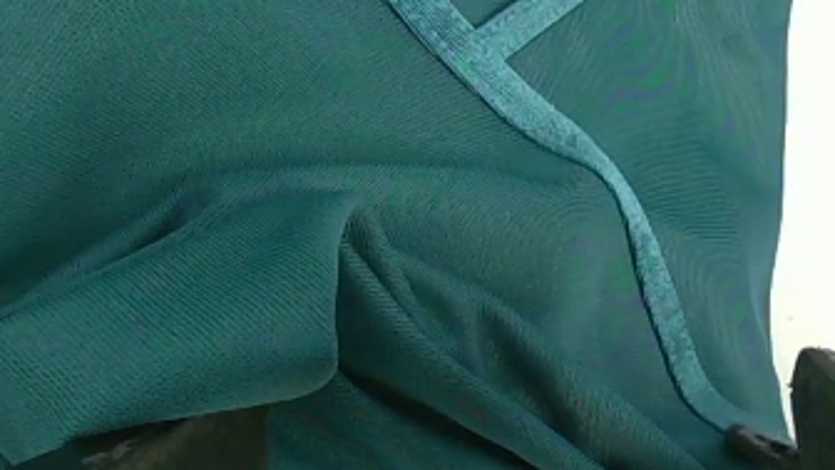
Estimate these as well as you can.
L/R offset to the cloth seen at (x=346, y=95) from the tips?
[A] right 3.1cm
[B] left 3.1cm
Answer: [B] left 3.1cm
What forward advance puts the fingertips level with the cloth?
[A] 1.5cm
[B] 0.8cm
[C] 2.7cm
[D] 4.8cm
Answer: [D] 4.8cm
